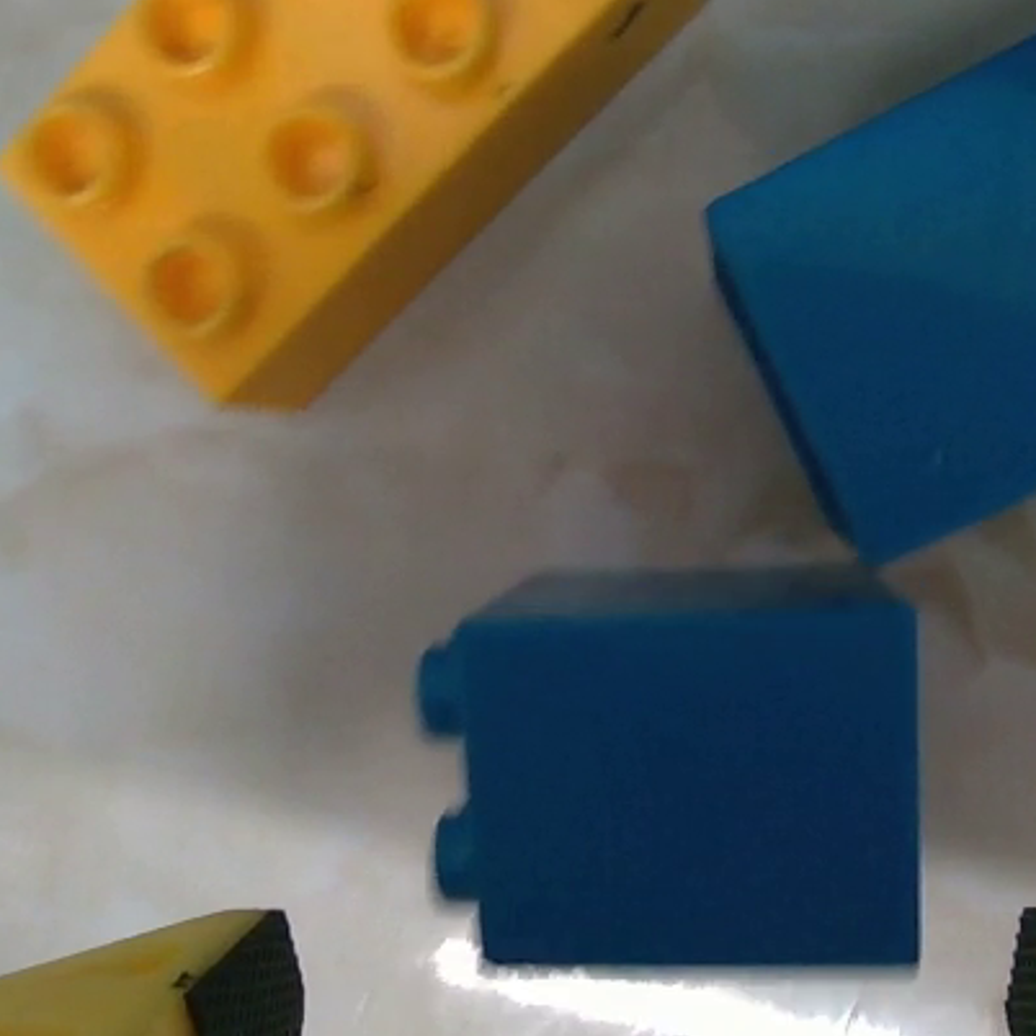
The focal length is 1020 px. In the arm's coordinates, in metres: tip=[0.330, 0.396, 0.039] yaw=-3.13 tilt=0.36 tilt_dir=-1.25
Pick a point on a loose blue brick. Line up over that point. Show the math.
Loose blue brick: at (691, 774)
Spot straight below the gripper: (659, 960)
Gap right in the image ≈ 0.003 m
Gap up in the image ≈ 0.020 m
Image right, in the arm's axes = (cos(yaw), sin(yaw)) = (cos(-3.13), sin(-3.13)) = (-1.000, -0.012)
Image up, in the arm's axes = (-sin(yaw), cos(yaw)) = (0.012, -1.000)
Move = gap right * image right + gap up * image up = 0.003 * (-1.000, -0.012) + 0.020 * (0.012, -1.000) = (-0.003, -0.020) m
Target = tip + move = (0.330, 0.396) + (-0.003, -0.020) = (0.327, 0.376) m
Distance to move = sqrt((-0.003)^2 + (-0.020)^2) = 0.02022 m
Lined up before the move (within 0.02 m)? 0.02022 >= 0.02, so no
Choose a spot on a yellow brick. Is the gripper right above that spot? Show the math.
Yellow brick: at (320, 155)
Spot straight below the gripper: (659, 960)
Gap right in the image ≈ -0.032 m
Gap up in the image ≈ 0.073 m
Image right, in the arm's axes = (cos(yaw), sin(yaw)) = (cos(-3.13), sin(-3.13)) = (-1.000, -0.012)
Image up, in the arm's axes = (-sin(yaw), cos(yaw)) = (0.012, -1.000)
Move = gap right * image right + gap up * image up = -0.032 * (-1.000, -0.012) + 0.073 * (0.012, -1.000) = (0.033, -0.073) m
Target = tip + move = (0.330, 0.396) + (0.033, -0.073) = (0.363, 0.323) m
Distance to move = sqrt(0.033^2 + (-0.073)^2) = 0.080 m
Lined up (within 0.02 m)? 0.080 >= 0.02, so no
